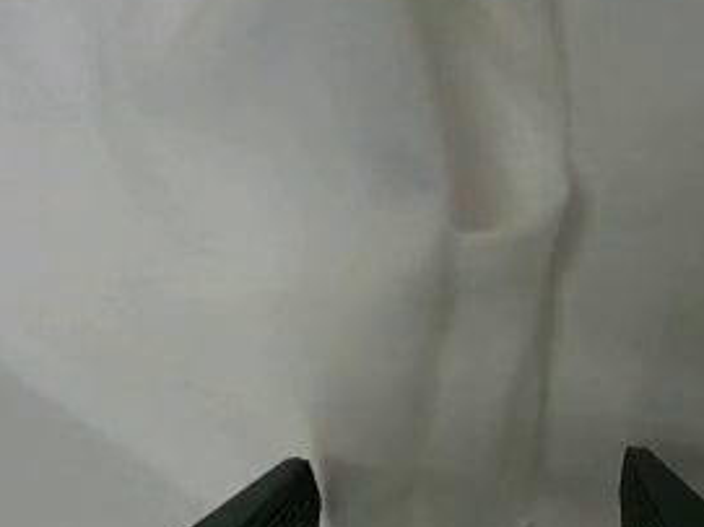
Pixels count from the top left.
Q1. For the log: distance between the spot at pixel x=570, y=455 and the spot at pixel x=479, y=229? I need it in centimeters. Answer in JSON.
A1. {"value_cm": 3.8}

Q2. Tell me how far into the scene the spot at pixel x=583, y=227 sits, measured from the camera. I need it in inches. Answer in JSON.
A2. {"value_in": 5.8}

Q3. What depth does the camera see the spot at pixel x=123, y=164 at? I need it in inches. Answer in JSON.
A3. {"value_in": 8.6}

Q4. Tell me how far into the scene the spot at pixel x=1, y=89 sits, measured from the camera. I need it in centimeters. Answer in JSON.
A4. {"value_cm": 24.4}

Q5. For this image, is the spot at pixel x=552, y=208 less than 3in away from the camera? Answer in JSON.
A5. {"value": false}

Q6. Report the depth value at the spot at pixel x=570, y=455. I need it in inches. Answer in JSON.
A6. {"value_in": 6.1}

